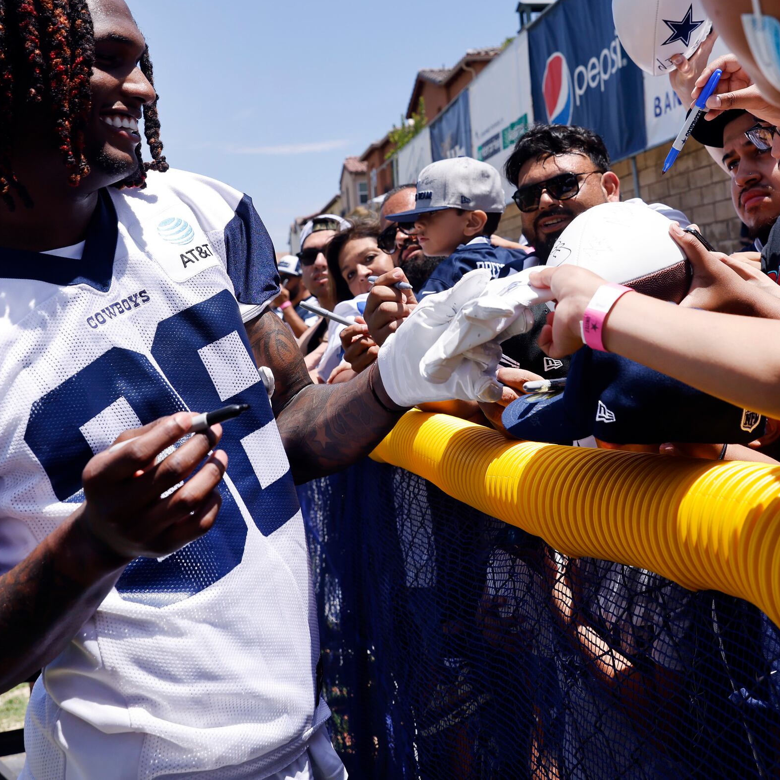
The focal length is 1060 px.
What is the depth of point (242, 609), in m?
0.98
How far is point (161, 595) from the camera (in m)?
0.96
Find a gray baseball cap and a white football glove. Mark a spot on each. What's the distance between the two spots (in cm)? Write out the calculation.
Gray baseball cap: pixel (455, 189), depth ≈ 249.1 cm
White football glove: pixel (424, 340), depth ≈ 108.2 cm
Difference across the image ≈ 31.8 cm
Depth difference = 249.1 - 108.2 = 140.9 cm
Distance = sqrt(difference across the image^2 + depth difference^2) = sqrt(31.8^2 + 140.9^2) = 144.4 cm
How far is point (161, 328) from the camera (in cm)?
101.1
